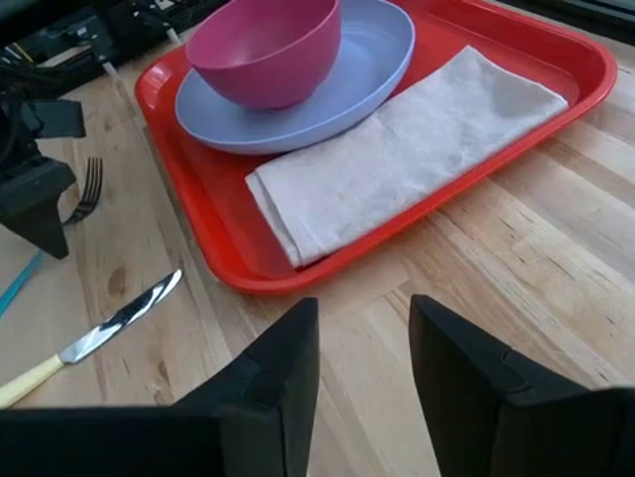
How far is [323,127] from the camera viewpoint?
0.35 meters

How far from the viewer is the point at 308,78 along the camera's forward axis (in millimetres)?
380

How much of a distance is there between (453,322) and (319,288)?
21.6 centimetres

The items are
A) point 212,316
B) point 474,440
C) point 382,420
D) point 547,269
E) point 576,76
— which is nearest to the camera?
point 474,440

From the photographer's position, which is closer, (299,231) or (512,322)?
(512,322)

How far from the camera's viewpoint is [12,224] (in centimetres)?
34.1

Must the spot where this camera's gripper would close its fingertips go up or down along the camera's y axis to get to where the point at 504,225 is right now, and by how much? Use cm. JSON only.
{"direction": "up", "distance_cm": 2.7}

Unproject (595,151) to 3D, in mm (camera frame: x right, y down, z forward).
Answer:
(200, -62, 303)

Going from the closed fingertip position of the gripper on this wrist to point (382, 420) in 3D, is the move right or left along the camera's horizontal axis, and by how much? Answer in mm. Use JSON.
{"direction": "right", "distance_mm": 24}

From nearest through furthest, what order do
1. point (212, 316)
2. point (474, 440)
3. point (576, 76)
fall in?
point (474, 440) → point (212, 316) → point (576, 76)

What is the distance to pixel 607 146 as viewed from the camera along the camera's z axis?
304mm

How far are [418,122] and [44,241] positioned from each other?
0.34m

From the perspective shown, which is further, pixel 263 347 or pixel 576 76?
pixel 576 76

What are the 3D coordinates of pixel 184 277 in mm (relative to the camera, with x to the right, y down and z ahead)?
(-106, 31, 343)

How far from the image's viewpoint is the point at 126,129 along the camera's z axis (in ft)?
1.73

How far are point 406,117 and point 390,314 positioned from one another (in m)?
0.18

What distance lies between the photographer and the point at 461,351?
0.07 metres

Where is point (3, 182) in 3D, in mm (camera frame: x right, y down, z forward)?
(-229, -41, 312)

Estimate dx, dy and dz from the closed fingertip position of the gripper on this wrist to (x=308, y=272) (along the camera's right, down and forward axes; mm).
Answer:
(-17, 3, 172)

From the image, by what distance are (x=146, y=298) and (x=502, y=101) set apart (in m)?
0.32

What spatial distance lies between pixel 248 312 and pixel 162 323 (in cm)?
7.0

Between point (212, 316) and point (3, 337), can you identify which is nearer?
point (212, 316)

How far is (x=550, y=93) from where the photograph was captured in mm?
315

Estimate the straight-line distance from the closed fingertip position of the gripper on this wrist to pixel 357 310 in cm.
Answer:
17.3

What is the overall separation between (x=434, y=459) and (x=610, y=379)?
0.10 metres

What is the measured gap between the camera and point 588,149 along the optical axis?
30.7 cm

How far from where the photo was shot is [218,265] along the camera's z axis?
309 millimetres
